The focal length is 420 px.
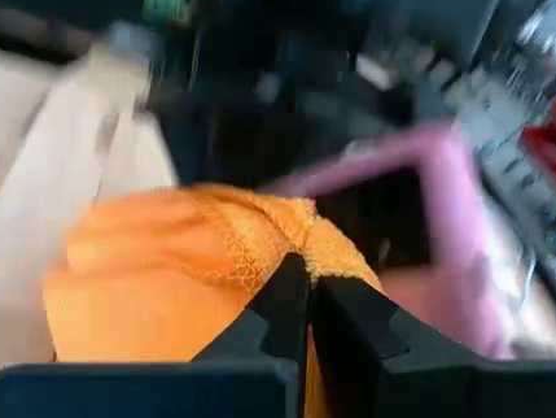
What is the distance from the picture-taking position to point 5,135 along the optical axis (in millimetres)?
228

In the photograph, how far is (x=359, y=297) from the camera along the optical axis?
0.260ft

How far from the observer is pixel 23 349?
170 millimetres

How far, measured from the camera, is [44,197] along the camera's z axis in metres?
0.218

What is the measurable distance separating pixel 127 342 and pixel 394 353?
77 millimetres

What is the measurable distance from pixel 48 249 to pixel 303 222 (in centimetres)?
15.2

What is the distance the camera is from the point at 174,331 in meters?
0.109

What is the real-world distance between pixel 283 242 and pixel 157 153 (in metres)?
0.210

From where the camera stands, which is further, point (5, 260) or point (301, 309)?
point (5, 260)

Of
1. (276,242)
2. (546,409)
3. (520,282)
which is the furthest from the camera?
(520,282)

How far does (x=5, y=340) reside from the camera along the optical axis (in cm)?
16.8

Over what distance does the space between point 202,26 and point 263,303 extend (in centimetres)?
10.2

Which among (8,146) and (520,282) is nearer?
(8,146)

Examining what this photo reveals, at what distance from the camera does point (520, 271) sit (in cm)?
54.4

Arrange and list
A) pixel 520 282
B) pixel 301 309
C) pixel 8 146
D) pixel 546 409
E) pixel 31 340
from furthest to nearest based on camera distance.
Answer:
1. pixel 520 282
2. pixel 8 146
3. pixel 31 340
4. pixel 301 309
5. pixel 546 409

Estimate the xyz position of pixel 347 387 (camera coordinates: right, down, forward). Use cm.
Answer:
(1.2, 3.1, 7.4)

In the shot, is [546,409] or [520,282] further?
[520,282]

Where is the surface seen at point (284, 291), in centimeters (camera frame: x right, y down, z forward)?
(0.1, 1.6, 8.2)

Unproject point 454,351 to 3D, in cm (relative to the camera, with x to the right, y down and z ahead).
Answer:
(2.5, 2.0, 6.1)

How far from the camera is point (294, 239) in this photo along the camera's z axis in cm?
10.3

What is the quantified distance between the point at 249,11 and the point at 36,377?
0.439 ft

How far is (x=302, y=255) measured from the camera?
0.100 meters

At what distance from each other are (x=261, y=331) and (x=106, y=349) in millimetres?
64
